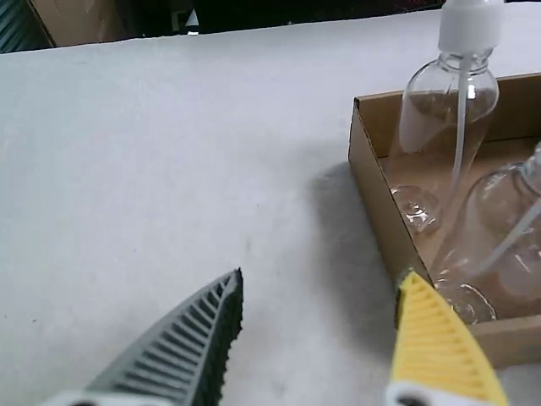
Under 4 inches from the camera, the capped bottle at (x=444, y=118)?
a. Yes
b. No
b. No
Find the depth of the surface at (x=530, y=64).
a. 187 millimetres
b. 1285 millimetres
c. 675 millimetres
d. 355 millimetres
d. 355 millimetres
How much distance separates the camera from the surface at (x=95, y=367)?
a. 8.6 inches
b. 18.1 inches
a. 8.6 inches
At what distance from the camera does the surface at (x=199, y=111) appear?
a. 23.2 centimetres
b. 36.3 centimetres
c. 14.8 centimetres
b. 36.3 centimetres
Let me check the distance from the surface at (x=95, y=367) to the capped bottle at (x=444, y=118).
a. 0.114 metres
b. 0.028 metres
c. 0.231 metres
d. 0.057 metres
c. 0.231 metres
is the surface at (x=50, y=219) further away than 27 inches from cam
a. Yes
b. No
b. No
